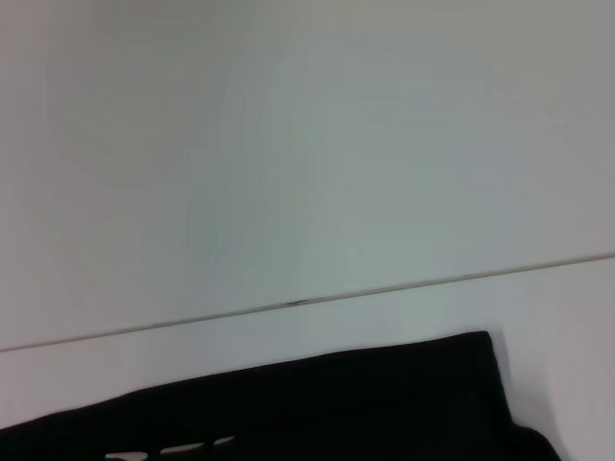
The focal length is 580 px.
Q1. Tell me the distance from the camera to the spot at <375, 181>. Reply in plain English.
A1. The distance between the camera and the spot at <375, 181> comes out to 426 mm.

Q2. The black shirt at <317, 398> — depth? Reply in plain English.
A2. The camera depth at the black shirt at <317, 398> is 355 mm.

Q3. What is the Euclidean distance between the black shirt at <317, 398> and the spot at <375, 181>? Reply in plain English.
A3. The real-world distance between the black shirt at <317, 398> and the spot at <375, 181> is approximately 161 mm.

Q4. Where along the depth axis is the spot at <248, 373>, counting from the camera? Reply in plain English.
A4. The camera depth at the spot at <248, 373> is 380 mm.

Q5. Estimate depth: the spot at <481, 46>. Reply in plain English.
A5. The range from the camera to the spot at <481, 46> is 456 mm.

